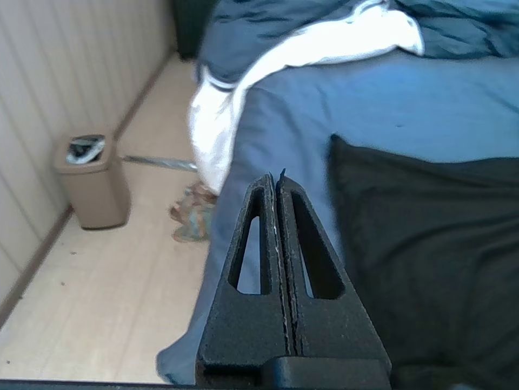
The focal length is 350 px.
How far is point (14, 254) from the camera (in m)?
1.057
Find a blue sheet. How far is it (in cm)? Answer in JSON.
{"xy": [433, 110], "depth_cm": 75.6}
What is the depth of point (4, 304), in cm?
103.4
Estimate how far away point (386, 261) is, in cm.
46.0
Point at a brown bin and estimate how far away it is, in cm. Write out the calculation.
Pixel: (94, 182)
Edges: (65, 187), (123, 172)
Span in the image = sqrt((123 - 65)^2 + (187 - 172)^2) = 60 px
True span: about 18.5 cm
Distance from the camera = focal length * true span / span in the image = 350 * 18.5 / 60 = 107.9 cm
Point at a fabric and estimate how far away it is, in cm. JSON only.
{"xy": [380, 28], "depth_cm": 91.0}
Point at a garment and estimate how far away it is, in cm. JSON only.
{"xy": [465, 232], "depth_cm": 49.9}
